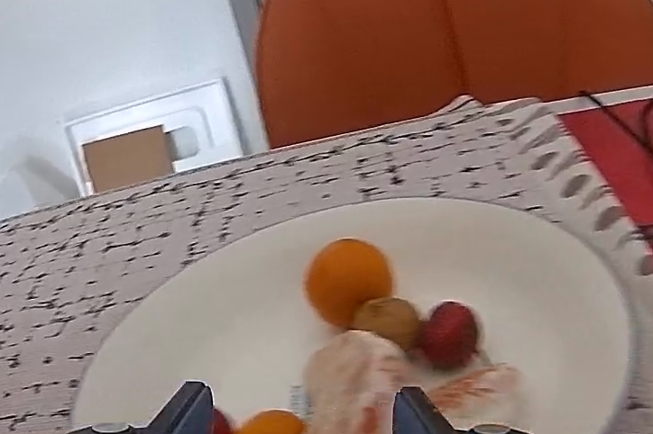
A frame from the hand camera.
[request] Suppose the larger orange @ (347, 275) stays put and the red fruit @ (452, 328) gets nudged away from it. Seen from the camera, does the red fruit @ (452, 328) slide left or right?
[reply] right
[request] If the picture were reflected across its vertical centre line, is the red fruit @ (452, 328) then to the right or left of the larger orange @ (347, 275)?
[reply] left
